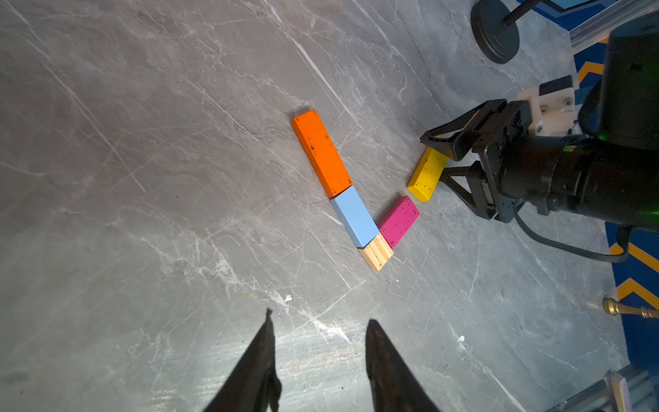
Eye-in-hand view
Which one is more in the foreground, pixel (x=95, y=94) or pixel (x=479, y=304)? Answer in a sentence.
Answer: From the camera's viewpoint, the closer of pixel (x=95, y=94) and pixel (x=479, y=304) is pixel (x=95, y=94).
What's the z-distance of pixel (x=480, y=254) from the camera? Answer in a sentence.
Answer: Pixel (x=480, y=254) has a depth from the camera of 34.2 cm.
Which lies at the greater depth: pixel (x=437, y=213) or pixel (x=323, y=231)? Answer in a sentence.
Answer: Comparing pixel (x=437, y=213) with pixel (x=323, y=231), the object at greater depth is pixel (x=437, y=213).
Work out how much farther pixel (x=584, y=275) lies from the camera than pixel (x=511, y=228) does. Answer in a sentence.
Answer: How much farther pixel (x=584, y=275) is than pixel (x=511, y=228) from the camera: 6.5 cm.
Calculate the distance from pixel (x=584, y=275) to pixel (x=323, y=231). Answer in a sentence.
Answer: As the crow flies, pixel (x=584, y=275) to pixel (x=323, y=231) is 54.8 cm.
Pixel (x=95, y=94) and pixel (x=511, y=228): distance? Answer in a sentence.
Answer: Between pixel (x=95, y=94) and pixel (x=511, y=228), the distance is 55.0 cm.
